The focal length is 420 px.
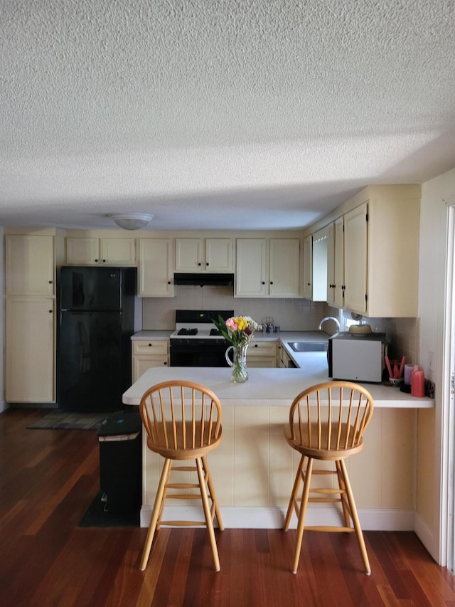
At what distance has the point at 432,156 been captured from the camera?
2.00 meters

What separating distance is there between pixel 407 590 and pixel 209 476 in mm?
1147

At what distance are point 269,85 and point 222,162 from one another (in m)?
0.83

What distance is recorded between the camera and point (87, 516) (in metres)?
2.77

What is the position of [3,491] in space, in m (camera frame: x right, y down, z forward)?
(-1.62, 1.36, 3.05)

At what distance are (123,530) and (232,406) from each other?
102 cm

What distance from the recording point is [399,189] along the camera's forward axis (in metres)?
2.61

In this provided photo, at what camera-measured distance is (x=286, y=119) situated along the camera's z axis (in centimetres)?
156

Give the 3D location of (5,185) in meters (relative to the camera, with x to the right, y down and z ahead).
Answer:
(-1.40, -0.75, 2.66)

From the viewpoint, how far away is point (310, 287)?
458cm

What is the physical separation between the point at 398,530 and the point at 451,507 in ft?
1.56

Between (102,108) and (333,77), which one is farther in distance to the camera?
(102,108)

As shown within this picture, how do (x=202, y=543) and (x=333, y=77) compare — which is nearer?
(x=333, y=77)

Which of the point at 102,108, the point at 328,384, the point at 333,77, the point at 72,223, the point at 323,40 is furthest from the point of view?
the point at 72,223

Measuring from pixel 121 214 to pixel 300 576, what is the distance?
2.98 metres

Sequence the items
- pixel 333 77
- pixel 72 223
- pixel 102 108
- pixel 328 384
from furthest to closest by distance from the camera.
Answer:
pixel 72 223 → pixel 328 384 → pixel 102 108 → pixel 333 77

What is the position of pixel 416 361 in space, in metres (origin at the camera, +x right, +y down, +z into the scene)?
(1.20, 0.37, 2.66)

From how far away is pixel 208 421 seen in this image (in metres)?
2.62

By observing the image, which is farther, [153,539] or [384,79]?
[153,539]

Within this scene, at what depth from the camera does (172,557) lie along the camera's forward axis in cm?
235

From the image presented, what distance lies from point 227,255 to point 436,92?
151 inches

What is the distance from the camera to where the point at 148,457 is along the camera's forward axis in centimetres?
269

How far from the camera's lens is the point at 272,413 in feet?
8.71
